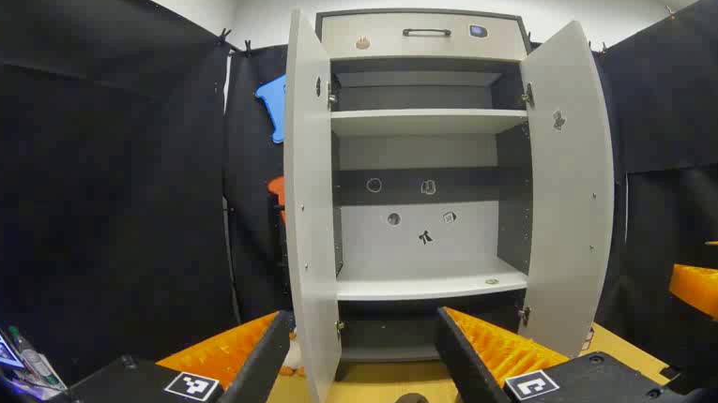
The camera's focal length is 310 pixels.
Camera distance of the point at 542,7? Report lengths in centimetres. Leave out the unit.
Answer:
149.9
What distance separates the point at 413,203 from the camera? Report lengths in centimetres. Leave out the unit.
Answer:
92.0
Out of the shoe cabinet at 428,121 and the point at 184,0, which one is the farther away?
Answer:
point at 184,0
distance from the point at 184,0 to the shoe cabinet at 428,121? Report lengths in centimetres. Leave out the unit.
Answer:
179.9
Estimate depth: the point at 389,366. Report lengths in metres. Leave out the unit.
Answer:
0.686
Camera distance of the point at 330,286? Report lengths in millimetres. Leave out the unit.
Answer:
615
